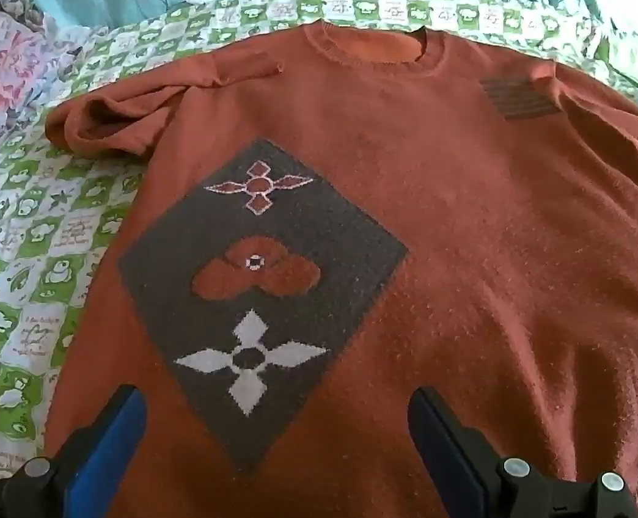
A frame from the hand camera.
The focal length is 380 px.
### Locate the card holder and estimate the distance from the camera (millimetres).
Not in view

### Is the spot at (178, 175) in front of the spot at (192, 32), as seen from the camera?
Yes

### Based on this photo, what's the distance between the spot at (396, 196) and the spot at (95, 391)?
227 mm

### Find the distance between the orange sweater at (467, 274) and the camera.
214 mm

